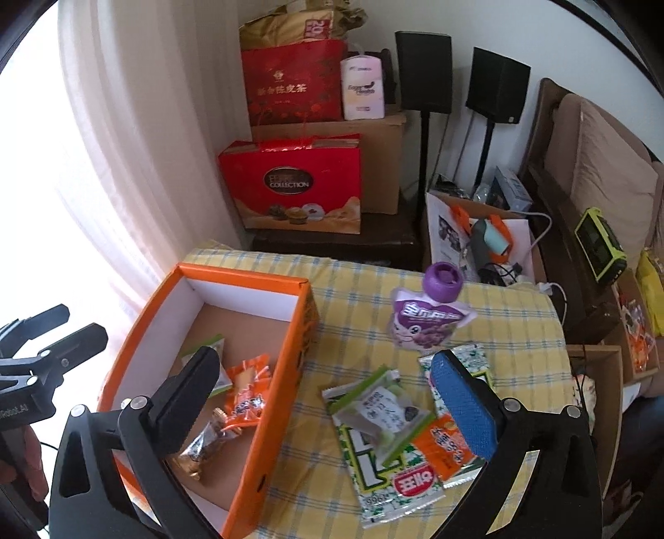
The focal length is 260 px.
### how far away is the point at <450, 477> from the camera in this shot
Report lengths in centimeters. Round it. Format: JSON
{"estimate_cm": 15}

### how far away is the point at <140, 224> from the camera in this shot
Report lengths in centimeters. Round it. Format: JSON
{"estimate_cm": 30}

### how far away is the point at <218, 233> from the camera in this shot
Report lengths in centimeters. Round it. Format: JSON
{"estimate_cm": 51}

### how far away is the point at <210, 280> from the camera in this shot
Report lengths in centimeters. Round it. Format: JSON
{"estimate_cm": 27}

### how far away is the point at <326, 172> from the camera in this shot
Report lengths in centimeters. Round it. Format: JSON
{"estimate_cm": 51}

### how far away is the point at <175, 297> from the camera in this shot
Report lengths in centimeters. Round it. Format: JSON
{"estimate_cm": 27}

